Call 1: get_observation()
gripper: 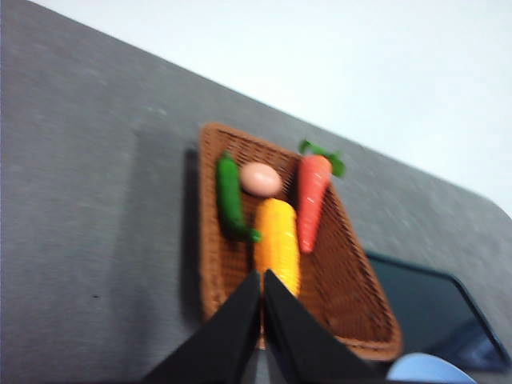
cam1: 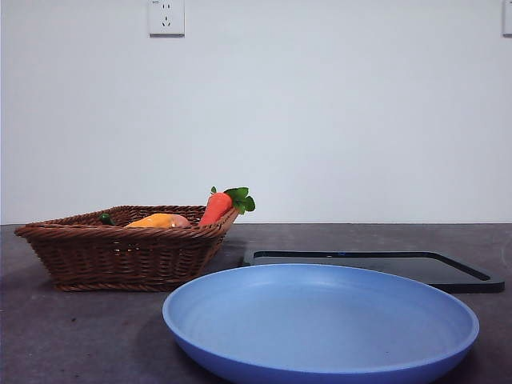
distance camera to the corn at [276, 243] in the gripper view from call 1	36cm.
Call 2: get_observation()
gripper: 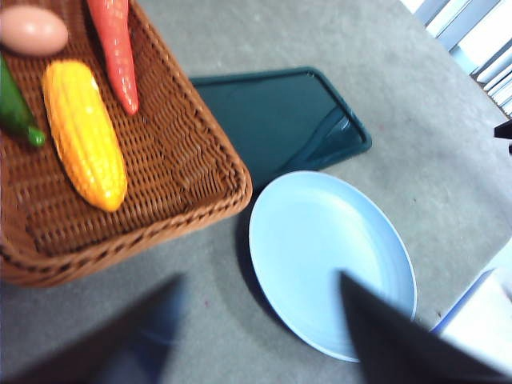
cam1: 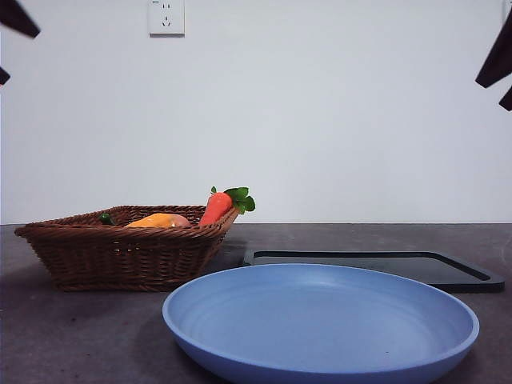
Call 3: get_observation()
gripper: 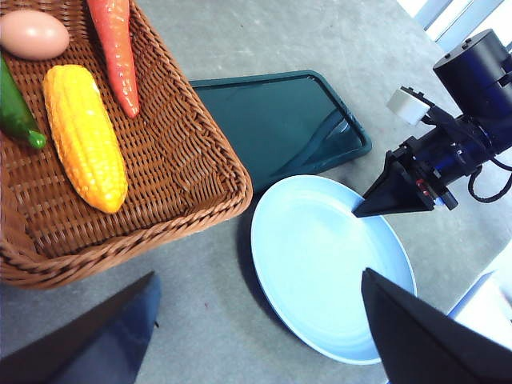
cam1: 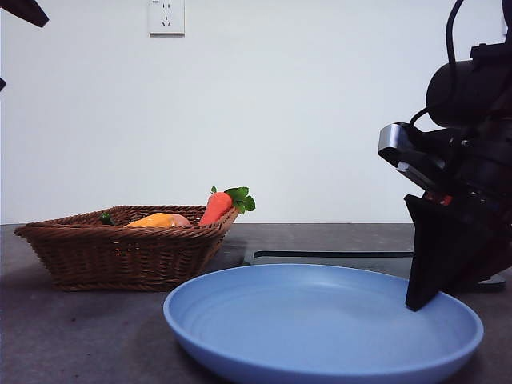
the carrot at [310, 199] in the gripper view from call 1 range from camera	47cm.
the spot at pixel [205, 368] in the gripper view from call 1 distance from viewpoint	7cm.
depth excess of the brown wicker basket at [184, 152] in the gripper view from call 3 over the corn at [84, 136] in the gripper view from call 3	7cm.
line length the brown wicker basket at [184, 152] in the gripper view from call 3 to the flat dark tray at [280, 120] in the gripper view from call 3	18cm.
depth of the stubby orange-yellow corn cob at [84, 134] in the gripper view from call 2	28cm.
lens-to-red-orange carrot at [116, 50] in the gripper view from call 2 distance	35cm.
